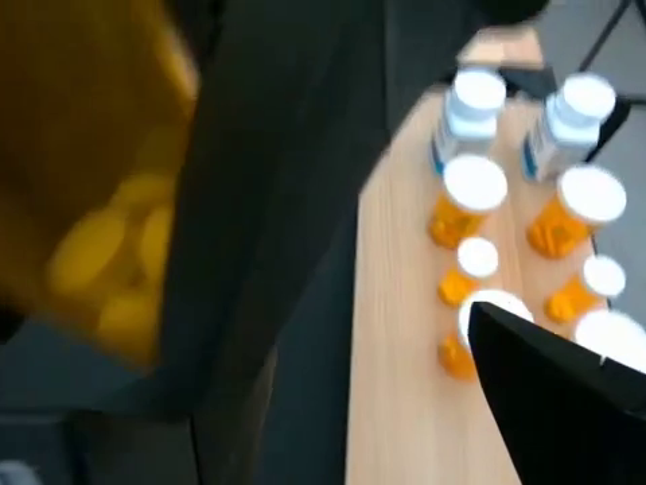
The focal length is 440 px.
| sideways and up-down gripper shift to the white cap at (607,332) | 153 mm right, 82 mm down. |
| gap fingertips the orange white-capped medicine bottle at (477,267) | 190 mm. |
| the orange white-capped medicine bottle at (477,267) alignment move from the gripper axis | 84 mm right, 56 mm down. |
